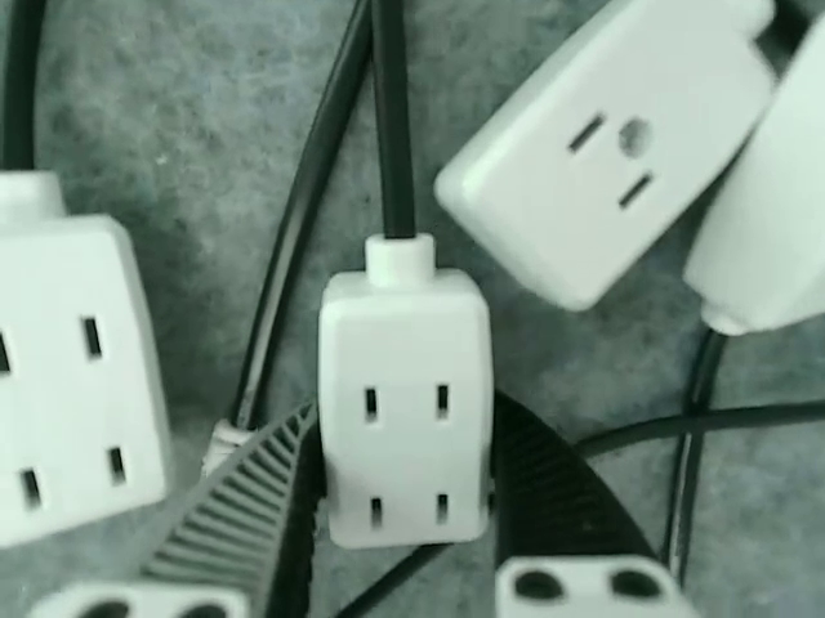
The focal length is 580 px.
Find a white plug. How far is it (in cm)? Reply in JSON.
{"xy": [405, 363], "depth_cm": 9.4}
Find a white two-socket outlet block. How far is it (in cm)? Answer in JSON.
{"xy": [84, 425], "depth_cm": 9.2}
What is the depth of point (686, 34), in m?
0.081
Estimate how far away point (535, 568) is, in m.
0.077
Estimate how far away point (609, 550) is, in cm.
8.1
